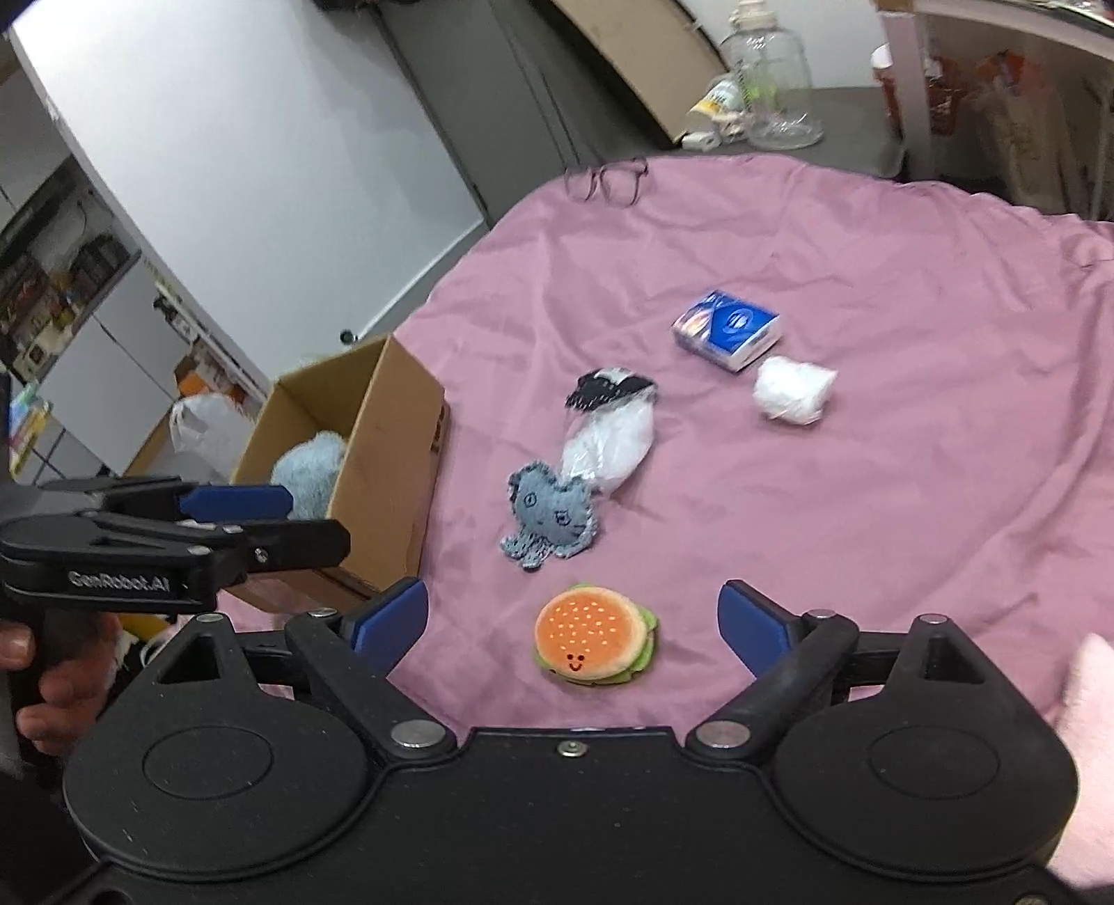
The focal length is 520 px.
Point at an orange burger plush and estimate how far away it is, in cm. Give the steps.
Position in the image: (593, 636)
Edges: (534, 627), (654, 644)
Span in pixels = sqrt((654 - 534)**2 + (644 - 627)**2) = 121 px
Real span ~ 6.3 cm
Distance from the camera = focal length * real span / span in pixels = 520 * 6.3 / 121 = 27.1 cm
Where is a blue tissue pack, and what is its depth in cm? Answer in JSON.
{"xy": [729, 331], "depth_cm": 35.1}
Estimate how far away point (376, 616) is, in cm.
10.0
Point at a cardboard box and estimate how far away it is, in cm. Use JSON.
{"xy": [373, 394], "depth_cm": 35.1}
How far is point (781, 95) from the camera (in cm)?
54.0
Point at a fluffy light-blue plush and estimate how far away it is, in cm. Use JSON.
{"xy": [307, 469], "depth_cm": 36.6}
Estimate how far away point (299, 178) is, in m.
1.157
